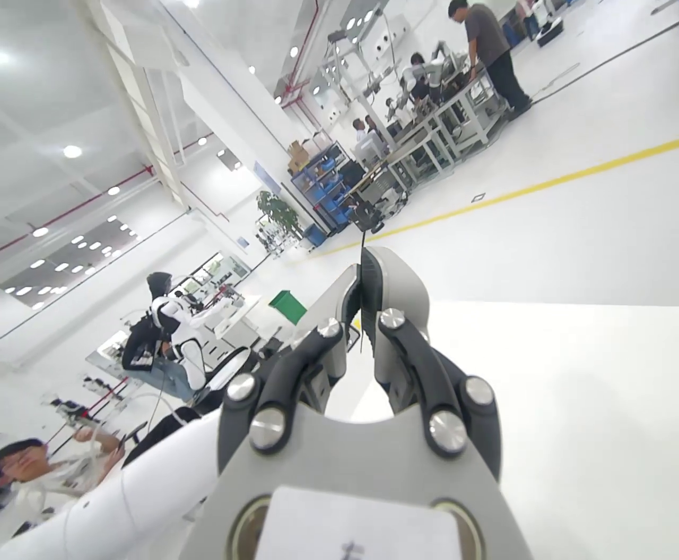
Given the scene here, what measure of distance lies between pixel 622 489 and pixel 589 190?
1.90 metres

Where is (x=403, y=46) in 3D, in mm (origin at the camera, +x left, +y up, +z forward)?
(-884, 4371, 4805)

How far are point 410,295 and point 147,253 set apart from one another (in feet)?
27.54

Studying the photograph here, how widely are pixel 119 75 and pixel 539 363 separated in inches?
302.99

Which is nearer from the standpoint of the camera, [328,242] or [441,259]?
[441,259]

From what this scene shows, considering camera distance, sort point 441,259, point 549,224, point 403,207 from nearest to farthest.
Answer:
point 549,224
point 441,259
point 403,207

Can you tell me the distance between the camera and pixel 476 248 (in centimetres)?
181.5

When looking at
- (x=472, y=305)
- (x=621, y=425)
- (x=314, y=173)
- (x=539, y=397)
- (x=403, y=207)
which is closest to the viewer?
(x=621, y=425)

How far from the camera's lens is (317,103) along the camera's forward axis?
21.672 ft

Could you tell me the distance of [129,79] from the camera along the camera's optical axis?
4545 mm

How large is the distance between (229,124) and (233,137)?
218 millimetres

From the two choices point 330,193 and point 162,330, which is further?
point 330,193

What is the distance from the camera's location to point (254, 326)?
281.2cm

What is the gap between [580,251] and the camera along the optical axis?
1.25m

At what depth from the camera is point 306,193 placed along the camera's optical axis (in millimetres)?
5005

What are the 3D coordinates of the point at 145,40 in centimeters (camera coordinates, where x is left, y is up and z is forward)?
(359.3, 370.4, 393.2)

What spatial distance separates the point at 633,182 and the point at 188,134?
27.971 feet

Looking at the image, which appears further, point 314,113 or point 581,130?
point 314,113

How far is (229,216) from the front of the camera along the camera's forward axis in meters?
6.91

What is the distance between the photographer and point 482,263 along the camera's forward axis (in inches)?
64.91

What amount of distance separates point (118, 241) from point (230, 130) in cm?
473.7

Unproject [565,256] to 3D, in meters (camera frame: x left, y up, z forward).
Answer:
(-1.106, 0.027, 1.273)

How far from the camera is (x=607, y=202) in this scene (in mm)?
1355
